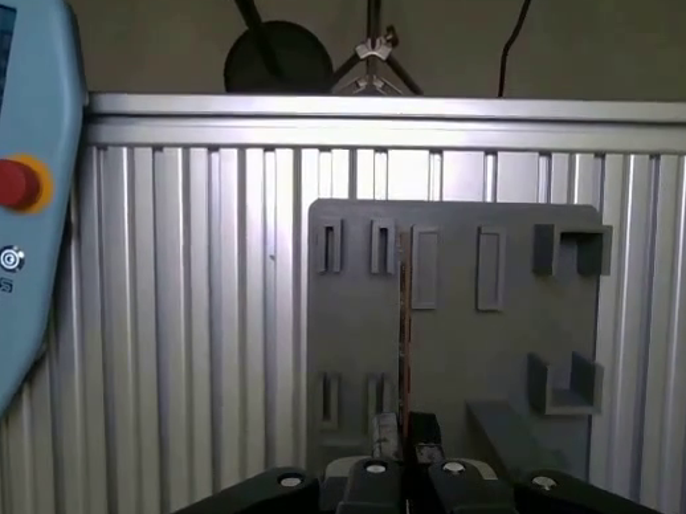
Distance of the point at (261, 310) from the lens (centimetres)? Just the number.
=> 38.1
distance from camera to the point at (616, 54) (centimetres)? Just the number.
=> 118.7
How far back from the lens is the point at (268, 317) (centimetres)? Just the number.
=> 38.4
